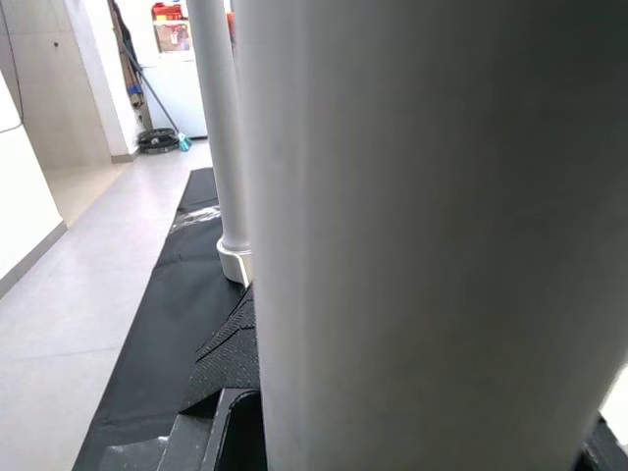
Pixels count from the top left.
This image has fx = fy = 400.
Give the depth of point column 157, row 264 relative to the camera.
approximately 44.3 cm

Is there a leg in view?
yes

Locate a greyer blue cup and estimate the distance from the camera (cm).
not in frame

Give me the range from the camera to point column 166, row 291.
approximately 39.2 cm

